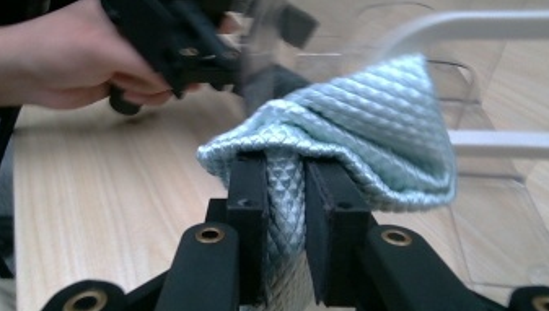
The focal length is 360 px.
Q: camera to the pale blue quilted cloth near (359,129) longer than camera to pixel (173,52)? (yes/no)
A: no
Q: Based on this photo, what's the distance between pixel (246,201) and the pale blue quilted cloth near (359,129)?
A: 1.5 inches
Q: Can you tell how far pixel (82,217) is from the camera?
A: 8.1 inches
